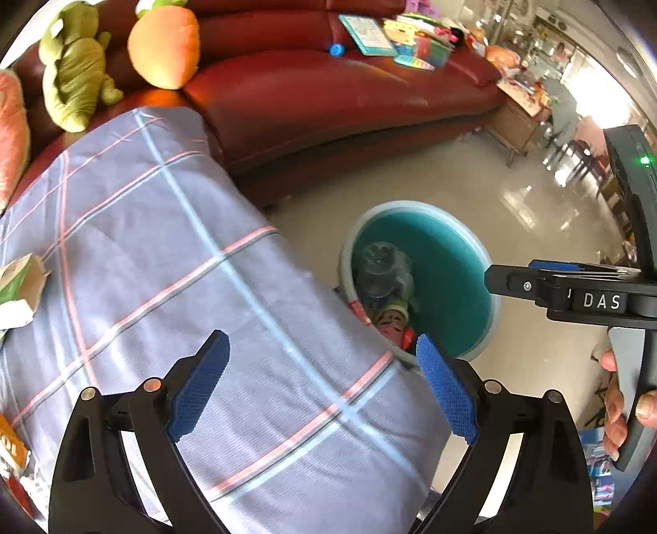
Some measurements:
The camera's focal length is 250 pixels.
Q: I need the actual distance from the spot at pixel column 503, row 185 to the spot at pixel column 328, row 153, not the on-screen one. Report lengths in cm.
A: Roughly 120.9 cm.
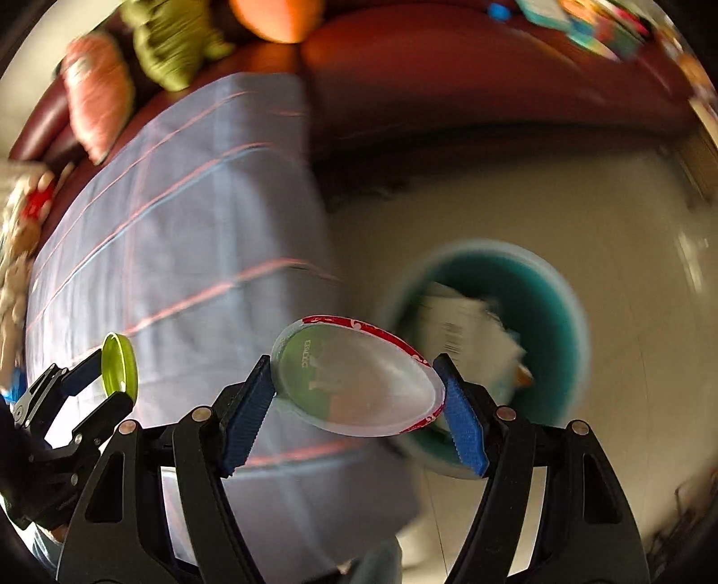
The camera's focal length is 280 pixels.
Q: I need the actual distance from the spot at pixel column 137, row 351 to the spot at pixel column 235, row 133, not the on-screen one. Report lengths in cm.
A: Roughly 27.3 cm.
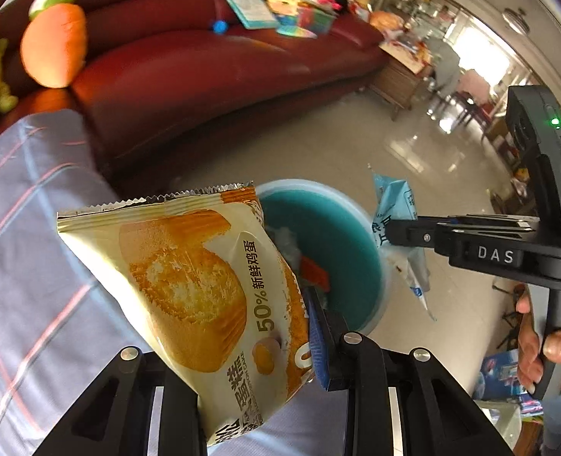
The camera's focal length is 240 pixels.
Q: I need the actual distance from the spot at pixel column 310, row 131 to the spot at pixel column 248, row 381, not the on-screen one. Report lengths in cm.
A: Roughly 117.6 cm.
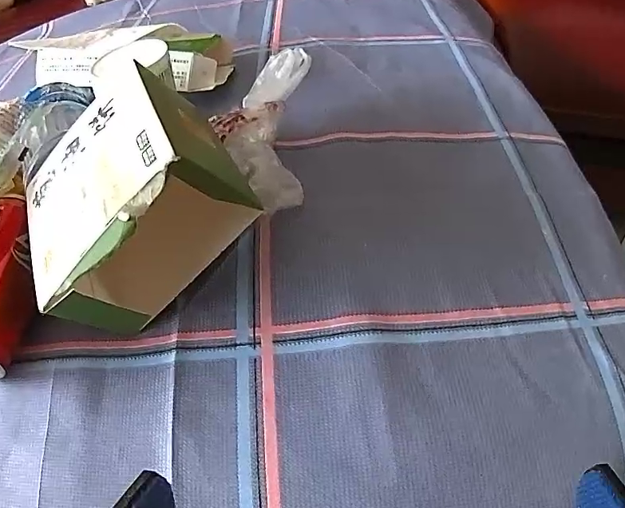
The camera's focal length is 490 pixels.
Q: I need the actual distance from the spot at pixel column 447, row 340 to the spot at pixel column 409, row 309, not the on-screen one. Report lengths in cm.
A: Roughly 2.5 cm.
